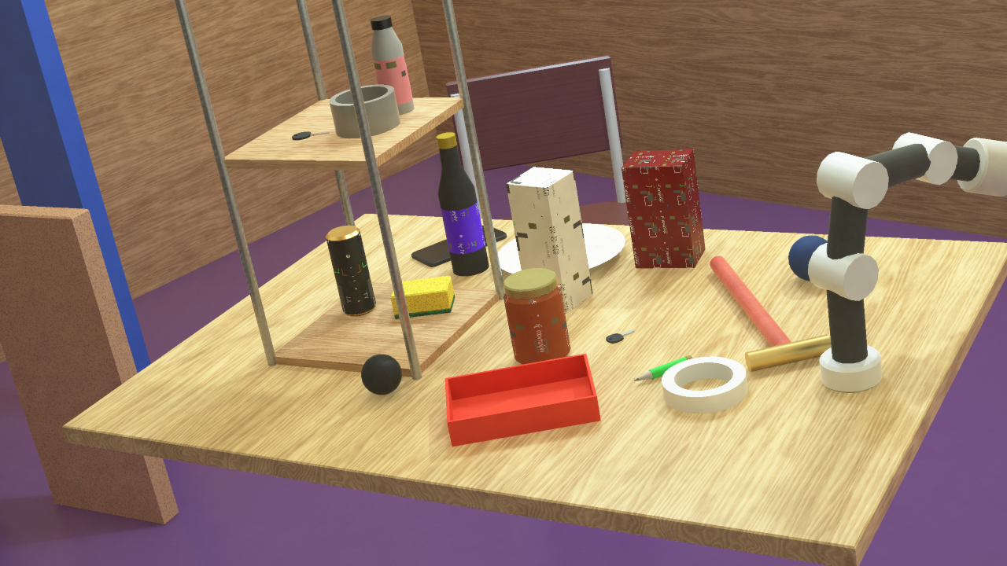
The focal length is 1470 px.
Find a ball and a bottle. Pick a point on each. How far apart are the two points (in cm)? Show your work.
Ball: at (381, 374), depth ~ 201.5 cm
Bottle: at (390, 62), depth ~ 209.5 cm
Gap across the image ~ 43.9 cm
Depth gap = 209.5 - 201.5 = 8.0 cm
Total distance = sqrt(gap across the image**2 + depth gap**2) = sqrt(43.9**2 + 8.0**2) = 44.6 cm
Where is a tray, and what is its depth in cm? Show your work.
Location: (521, 400)
Edge pixels: (446, 412), (594, 386)
Size in the image = sqrt((594 - 446)**2 + (412 - 386)**2) = 150 px
Actual size ~ 19.9 cm
Depth = focal length * actual size / size in the image = 1470 * 19.9 / 150 = 195.0 cm
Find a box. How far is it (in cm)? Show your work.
Location: (664, 208)
Edge pixels: (656, 150), (670, 267)
Size in the image = sqrt((670 - 656)**2 + (267 - 150)**2) = 118 px
Actual size ~ 18.2 cm
Depth = focal length * actual size / size in the image = 1470 * 18.2 / 118 = 226.7 cm
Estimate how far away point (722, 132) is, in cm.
493.1
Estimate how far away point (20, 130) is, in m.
3.944
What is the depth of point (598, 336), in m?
2.105
